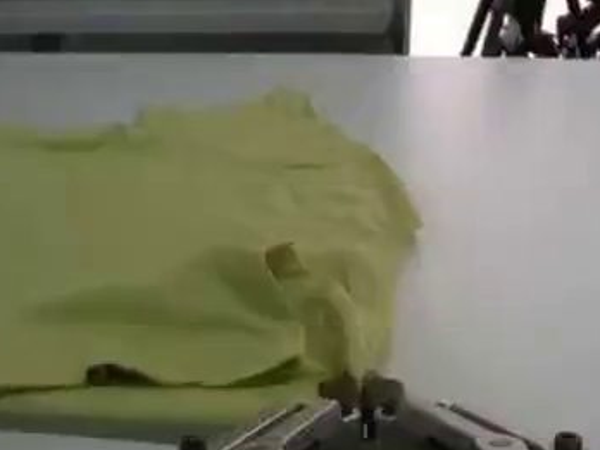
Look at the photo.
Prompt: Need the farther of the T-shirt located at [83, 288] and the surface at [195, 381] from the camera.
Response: the T-shirt located at [83, 288]

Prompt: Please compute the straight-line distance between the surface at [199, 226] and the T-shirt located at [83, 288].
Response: 7.9cm

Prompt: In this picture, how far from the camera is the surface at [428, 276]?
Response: 30.5cm

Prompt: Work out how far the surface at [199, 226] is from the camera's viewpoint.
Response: 36.4cm

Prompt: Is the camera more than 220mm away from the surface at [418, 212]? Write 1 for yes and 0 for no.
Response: 1

